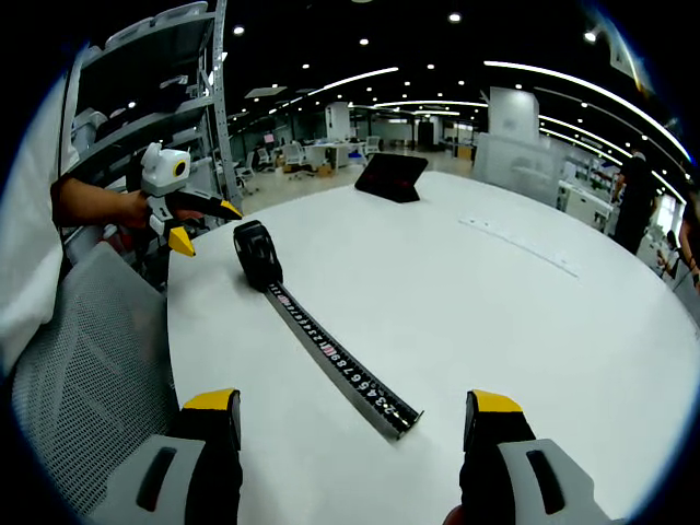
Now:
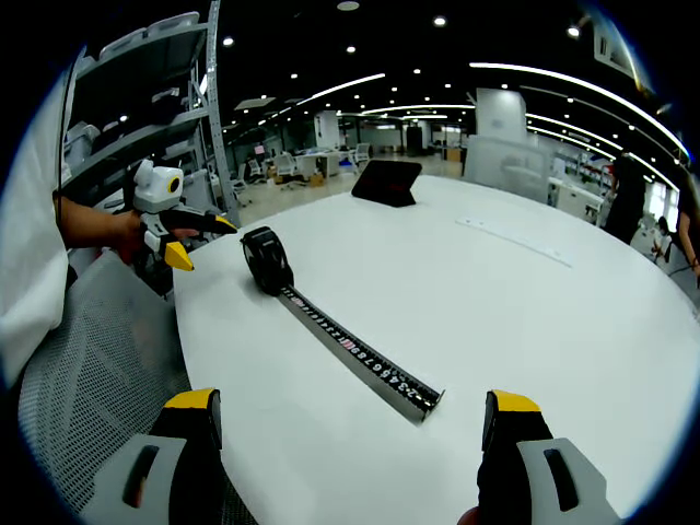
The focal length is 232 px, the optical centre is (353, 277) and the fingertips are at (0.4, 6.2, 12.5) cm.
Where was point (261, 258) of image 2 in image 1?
[249, 253]
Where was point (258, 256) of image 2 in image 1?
[246, 251]
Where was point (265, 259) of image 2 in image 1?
[252, 255]
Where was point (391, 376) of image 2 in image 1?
[369, 389]
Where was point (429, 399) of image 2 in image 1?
[407, 418]
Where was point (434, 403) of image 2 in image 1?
[412, 423]
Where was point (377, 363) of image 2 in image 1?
[357, 374]
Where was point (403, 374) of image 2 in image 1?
[382, 388]
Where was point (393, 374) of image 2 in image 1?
[371, 387]
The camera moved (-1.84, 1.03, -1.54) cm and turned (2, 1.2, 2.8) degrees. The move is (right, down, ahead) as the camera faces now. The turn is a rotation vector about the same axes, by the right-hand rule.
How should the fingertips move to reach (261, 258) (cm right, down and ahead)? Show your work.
In image 1: (249, 253)
Lens distortion: too large to triangulate
Estimated depth ~ 29.5 cm
Right of the camera ~ -12.3 cm
Down from the camera ~ -2.5 cm
From the fingertips = (right, down, depth) - fingertips = (-12.3, -2.5, 29.5) - (0.4, 6.2, 12.5) = (-12.7, -8.7, 17.0) cm
Between the fingers? no
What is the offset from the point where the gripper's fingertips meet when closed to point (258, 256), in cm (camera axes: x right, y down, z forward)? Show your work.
In image 1: (246, 251)
Lens distortion: too large to triangulate
Estimated depth ~ 29.7 cm
Right of the camera ~ -12.9 cm
Down from the camera ~ -2.9 cm
From the fingertips = (right, down, depth) - fingertips = (-12.9, -2.9, 29.7) - (0.4, 6.2, 12.5) = (-13.3, -9.1, 17.2) cm
Between the fingers? no
